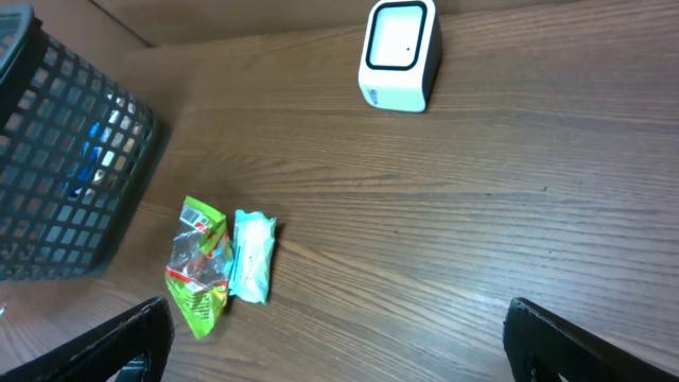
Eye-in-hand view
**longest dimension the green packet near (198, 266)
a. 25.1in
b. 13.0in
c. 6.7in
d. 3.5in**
c.

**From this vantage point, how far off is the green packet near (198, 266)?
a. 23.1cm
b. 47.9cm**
b.

